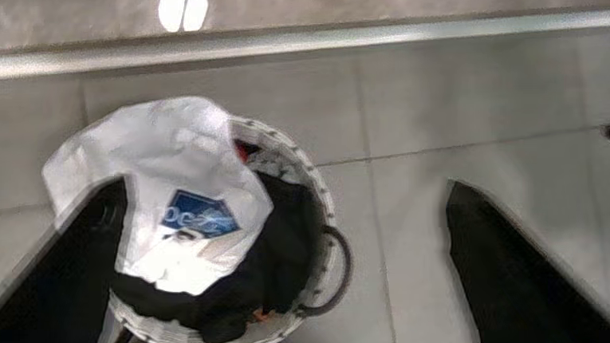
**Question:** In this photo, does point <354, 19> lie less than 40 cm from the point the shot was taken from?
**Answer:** no

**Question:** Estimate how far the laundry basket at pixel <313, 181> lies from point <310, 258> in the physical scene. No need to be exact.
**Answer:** around 12 cm

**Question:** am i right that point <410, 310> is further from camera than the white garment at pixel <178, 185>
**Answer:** yes

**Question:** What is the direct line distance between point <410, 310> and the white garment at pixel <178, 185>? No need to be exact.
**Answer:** around 81 cm

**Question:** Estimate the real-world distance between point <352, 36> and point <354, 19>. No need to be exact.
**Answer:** around 21 cm

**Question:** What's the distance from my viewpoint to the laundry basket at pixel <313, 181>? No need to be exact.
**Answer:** around 82 cm

